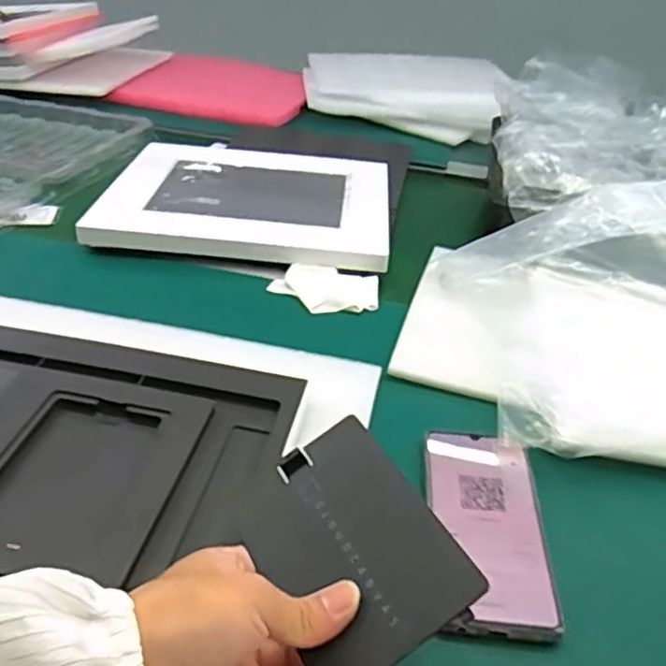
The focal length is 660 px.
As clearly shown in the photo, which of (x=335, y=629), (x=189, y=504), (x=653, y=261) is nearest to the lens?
(x=335, y=629)

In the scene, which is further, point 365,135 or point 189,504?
point 365,135

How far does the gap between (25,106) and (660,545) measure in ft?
3.259

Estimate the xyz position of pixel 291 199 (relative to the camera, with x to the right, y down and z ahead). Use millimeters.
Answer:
(-47, -149, 746)

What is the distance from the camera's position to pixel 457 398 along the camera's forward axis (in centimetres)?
50.6

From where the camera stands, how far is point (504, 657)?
352 millimetres

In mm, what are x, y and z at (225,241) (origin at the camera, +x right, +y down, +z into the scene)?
(-106, -90, 657)

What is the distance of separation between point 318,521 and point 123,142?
2.342 ft

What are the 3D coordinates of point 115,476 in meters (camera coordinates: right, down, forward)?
(-0.132, 0.087, 0.404)

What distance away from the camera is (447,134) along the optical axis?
1.039 meters

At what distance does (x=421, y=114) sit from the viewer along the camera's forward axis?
105.5cm

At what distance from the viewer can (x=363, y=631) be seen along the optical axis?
283 mm

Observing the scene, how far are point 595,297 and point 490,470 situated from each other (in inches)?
8.92

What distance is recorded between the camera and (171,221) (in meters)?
0.669

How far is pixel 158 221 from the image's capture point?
2.187 feet

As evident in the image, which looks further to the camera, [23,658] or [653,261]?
[653,261]

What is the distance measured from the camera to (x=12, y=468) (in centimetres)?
40.2

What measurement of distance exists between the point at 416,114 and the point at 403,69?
0.113 metres

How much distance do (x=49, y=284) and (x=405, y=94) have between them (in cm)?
68.6

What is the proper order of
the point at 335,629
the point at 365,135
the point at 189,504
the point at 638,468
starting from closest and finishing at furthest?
the point at 335,629 < the point at 189,504 < the point at 638,468 < the point at 365,135

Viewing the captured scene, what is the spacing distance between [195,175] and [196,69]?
47.2 cm

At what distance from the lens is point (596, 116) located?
0.793 metres

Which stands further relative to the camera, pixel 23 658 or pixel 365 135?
pixel 365 135
